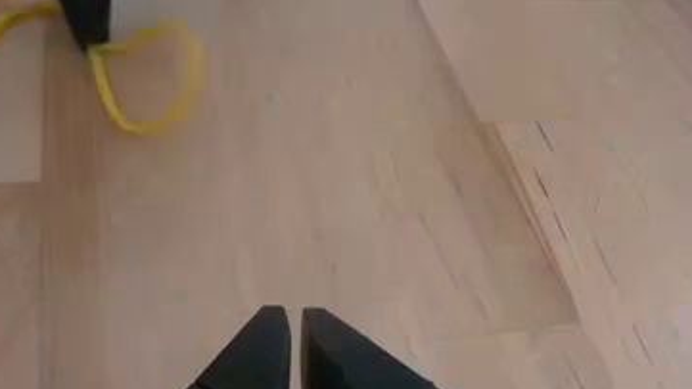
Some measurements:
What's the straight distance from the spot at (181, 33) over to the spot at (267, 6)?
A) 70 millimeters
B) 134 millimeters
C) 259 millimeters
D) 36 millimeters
D) 36 millimeters

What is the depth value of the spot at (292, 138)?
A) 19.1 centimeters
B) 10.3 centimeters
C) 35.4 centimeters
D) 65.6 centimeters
A) 19.1 centimeters

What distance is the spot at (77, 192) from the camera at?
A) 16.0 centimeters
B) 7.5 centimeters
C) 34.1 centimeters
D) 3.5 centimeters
A) 16.0 centimeters

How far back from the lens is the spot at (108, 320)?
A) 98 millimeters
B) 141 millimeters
B) 141 millimeters

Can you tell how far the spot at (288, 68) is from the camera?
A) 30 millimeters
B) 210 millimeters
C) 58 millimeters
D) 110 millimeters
B) 210 millimeters

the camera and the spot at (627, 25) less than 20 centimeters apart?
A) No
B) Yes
A) No

